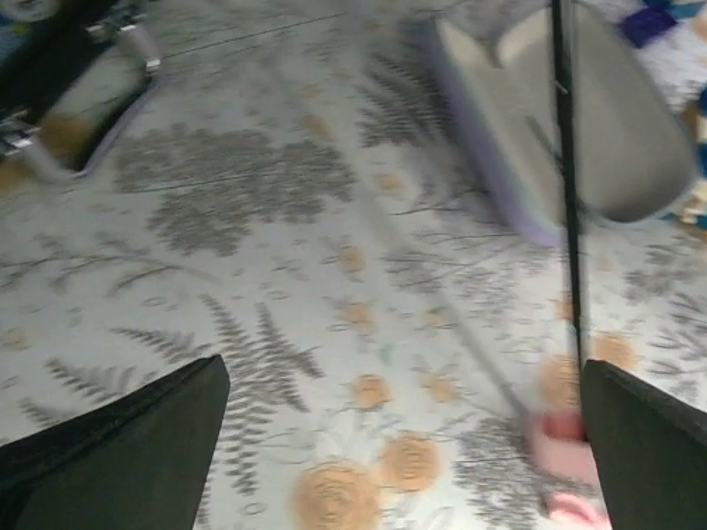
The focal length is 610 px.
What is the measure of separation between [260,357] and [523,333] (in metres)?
0.148

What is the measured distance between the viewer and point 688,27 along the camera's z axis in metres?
0.561

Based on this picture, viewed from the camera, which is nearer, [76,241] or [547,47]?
[76,241]

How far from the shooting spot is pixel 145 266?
0.308 m

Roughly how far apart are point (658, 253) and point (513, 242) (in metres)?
0.112

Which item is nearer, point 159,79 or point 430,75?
point 159,79

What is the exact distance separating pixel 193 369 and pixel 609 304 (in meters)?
0.300

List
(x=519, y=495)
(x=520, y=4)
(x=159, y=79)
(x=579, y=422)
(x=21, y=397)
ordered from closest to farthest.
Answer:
(x=21, y=397) → (x=519, y=495) → (x=579, y=422) → (x=159, y=79) → (x=520, y=4)

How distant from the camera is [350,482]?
27.4cm

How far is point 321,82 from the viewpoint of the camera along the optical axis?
0.402 meters

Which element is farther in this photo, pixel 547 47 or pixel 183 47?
pixel 547 47

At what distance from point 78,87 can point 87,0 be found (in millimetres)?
46

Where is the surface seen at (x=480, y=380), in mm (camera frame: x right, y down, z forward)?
(68, 62, 316)

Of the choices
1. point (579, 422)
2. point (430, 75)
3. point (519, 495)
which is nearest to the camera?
point (519, 495)

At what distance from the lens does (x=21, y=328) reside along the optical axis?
0.279m

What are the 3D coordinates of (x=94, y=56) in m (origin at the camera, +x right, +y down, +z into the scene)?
(-0.141, -0.114, 0.351)

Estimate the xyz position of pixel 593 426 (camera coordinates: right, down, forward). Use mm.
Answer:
(55, 37, 133)

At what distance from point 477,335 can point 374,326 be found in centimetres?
5.9

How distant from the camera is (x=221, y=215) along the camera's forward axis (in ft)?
1.092

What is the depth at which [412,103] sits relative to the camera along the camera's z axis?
0.412 m

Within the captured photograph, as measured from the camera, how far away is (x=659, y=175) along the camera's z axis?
38.5cm

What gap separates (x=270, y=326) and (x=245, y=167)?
0.328 feet

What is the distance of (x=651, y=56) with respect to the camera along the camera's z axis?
518 mm
